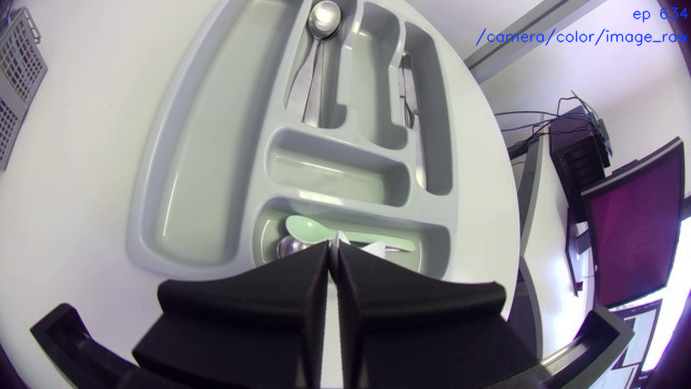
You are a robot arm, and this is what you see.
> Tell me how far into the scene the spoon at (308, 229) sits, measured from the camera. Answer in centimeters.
The camera is separated from the spoon at (308, 229) by 19.2 cm.
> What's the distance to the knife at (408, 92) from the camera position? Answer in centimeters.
The range from the camera to the knife at (408, 92) is 31.0 cm.
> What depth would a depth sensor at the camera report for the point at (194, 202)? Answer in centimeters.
The z-distance from the camera to the point at (194, 202) is 17.4 cm.
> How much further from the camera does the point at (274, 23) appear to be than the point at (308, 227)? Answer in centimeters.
The point at (274, 23) is farther from the camera than the point at (308, 227) by 6.5 cm.
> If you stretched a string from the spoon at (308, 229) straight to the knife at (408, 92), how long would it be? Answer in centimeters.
The 3D distance between the spoon at (308, 229) and the knife at (408, 92) comes to 23.3 cm.
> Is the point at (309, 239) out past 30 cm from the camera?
no
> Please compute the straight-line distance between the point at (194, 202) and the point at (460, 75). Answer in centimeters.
Going straight from the point at (194, 202) to the point at (460, 75) covers 49.9 cm.
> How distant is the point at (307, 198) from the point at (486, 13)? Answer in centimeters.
In the real scene, the point at (486, 13) and the point at (307, 198) are separated by 75.7 cm, point to point.
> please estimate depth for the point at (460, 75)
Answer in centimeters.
The camera is separated from the point at (460, 75) by 41.9 cm.
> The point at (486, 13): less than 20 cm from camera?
no
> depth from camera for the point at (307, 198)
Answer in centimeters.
The camera is separated from the point at (307, 198) by 17.3 cm.
